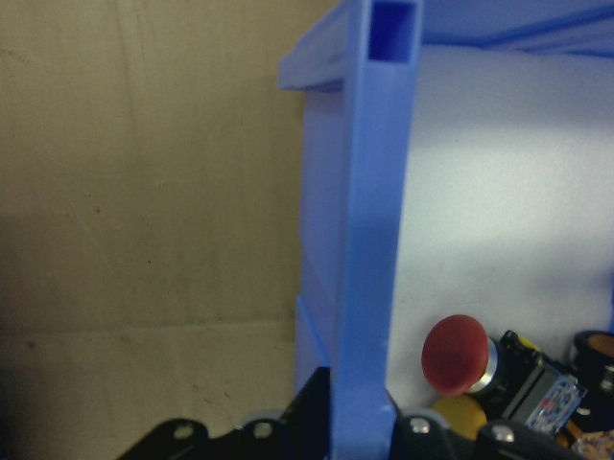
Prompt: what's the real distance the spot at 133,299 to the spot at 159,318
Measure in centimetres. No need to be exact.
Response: 2 cm.

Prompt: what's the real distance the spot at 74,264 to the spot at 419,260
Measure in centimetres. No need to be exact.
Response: 20 cm.

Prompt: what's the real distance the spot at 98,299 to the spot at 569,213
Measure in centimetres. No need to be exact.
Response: 27 cm.

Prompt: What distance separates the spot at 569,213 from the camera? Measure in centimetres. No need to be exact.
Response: 22 cm.

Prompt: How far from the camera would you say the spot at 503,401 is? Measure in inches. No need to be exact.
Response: 8 in.

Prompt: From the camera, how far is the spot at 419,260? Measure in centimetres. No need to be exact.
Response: 22 cm.

